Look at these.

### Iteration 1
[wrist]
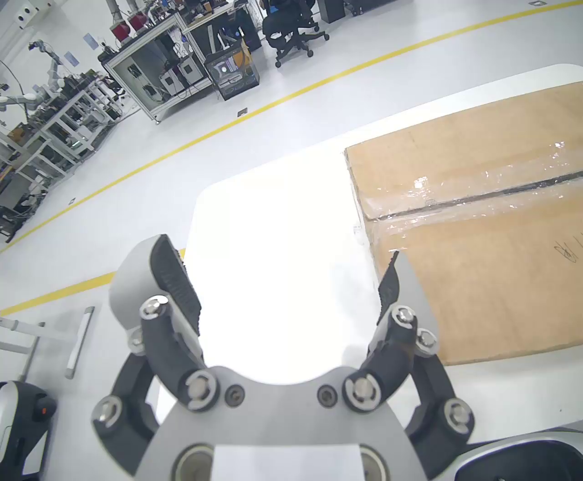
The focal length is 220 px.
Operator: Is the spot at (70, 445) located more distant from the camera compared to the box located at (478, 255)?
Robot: yep
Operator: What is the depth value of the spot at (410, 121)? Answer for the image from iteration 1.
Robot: 47.2 cm
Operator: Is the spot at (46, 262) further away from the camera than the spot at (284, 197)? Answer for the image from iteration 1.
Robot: yep

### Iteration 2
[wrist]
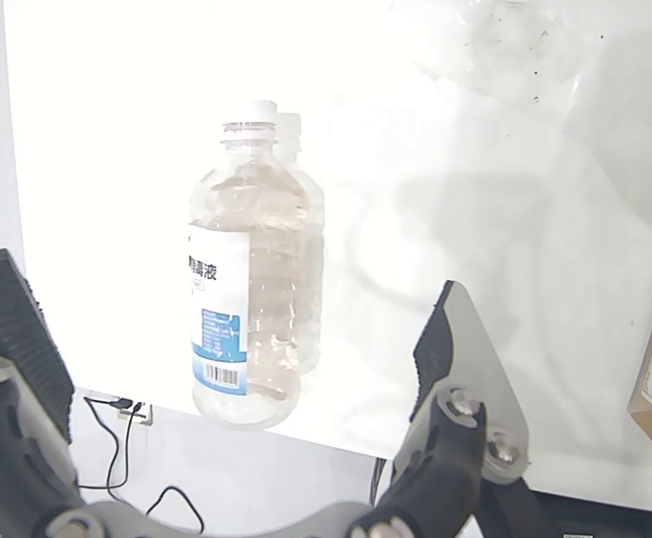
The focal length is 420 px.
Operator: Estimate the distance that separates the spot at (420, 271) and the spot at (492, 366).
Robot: 15.3 cm

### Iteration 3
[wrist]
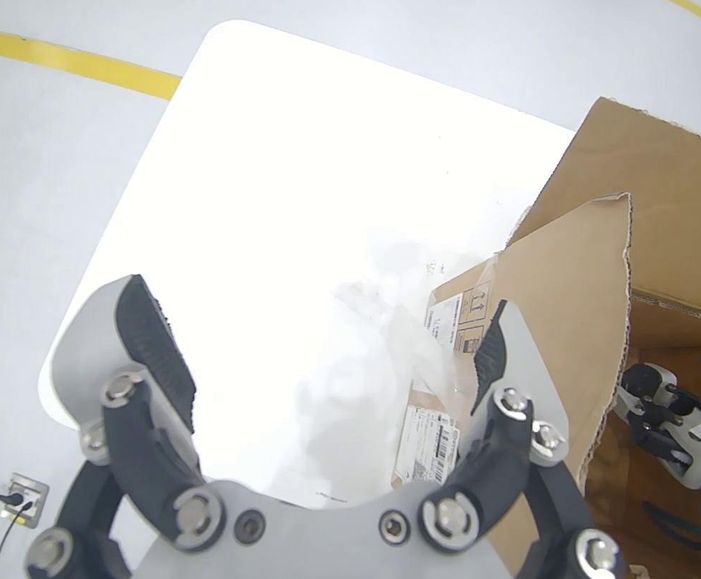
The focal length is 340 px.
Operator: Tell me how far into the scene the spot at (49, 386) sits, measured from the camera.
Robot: 35.4 cm
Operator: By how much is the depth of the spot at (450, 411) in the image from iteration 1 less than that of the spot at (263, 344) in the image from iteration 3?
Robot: 33.5 cm
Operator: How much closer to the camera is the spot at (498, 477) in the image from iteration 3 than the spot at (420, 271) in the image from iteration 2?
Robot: 18.5 cm
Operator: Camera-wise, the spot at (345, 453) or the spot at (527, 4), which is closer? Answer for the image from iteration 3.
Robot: the spot at (345, 453)
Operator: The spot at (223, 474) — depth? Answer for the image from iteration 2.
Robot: 104.6 cm
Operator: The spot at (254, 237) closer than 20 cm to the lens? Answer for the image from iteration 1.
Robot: nope
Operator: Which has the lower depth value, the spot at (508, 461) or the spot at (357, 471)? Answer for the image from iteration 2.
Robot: the spot at (508, 461)
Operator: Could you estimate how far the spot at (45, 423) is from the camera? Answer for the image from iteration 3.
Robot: 85.5 cm
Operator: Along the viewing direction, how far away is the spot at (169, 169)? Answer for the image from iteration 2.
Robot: 26.3 cm
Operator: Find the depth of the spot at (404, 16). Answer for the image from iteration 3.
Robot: 129.8 cm
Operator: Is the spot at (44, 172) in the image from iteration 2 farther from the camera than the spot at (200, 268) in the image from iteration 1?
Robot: nope
